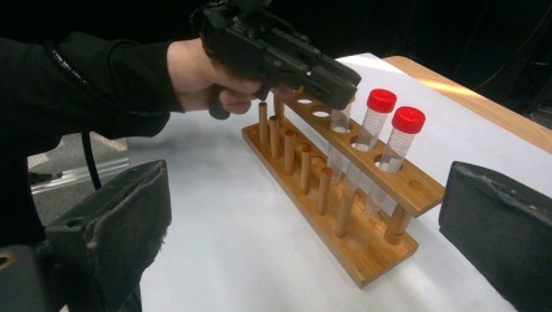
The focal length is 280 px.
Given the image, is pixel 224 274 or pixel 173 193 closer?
pixel 224 274

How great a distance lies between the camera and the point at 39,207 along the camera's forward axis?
3.636 feet

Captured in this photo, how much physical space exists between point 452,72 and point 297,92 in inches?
55.72

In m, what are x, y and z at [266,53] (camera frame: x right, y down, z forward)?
(-0.007, -0.079, 0.219)

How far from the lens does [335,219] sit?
0.895ft

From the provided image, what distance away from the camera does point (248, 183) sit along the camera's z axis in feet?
1.08

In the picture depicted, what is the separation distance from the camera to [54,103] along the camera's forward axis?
0.28m

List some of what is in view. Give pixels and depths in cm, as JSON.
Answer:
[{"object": "wooden rack", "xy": [387, 183], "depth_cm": 21.3}]

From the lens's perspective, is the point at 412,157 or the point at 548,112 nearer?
the point at 412,157

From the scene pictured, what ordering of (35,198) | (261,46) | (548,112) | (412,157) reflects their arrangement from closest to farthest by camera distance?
(261,46)
(412,157)
(35,198)
(548,112)

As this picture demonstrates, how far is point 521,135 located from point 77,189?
1432 mm

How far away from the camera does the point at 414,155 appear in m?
0.37

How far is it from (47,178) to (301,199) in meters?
1.35

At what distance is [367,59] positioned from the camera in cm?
59.2

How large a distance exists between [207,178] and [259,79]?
15.5cm

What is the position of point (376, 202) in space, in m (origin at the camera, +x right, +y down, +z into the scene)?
(0.091, 0.042, 0.254)

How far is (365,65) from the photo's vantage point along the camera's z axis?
0.57 m

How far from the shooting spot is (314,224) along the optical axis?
0.902 feet
